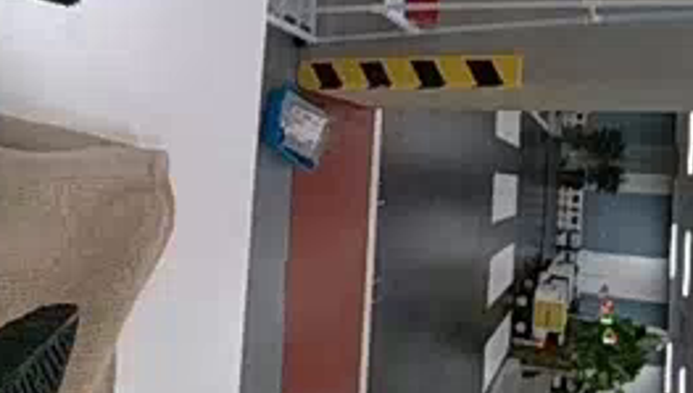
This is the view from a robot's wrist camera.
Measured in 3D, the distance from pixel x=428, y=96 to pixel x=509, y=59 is 0.41 m.
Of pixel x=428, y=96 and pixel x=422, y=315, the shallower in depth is pixel x=428, y=96.
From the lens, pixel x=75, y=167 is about 0.25 m away.
